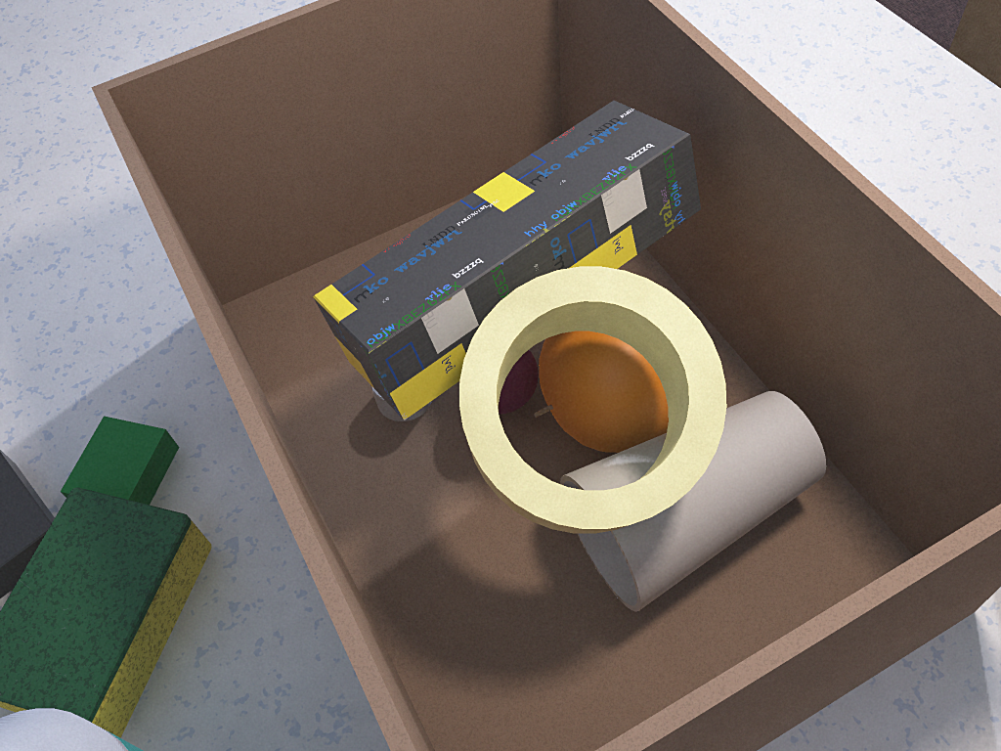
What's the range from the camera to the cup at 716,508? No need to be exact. About 416 millimetres.
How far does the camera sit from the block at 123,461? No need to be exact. About 502 millimetres.
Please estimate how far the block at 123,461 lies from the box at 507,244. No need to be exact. About 257 millimetres.
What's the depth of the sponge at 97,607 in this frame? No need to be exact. About 438 millimetres.
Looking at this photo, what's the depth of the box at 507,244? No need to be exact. About 389 millimetres.
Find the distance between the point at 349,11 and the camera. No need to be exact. About 474 millimetres.
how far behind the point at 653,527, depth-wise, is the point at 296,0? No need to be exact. About 352 millimetres.
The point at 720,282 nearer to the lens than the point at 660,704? No.
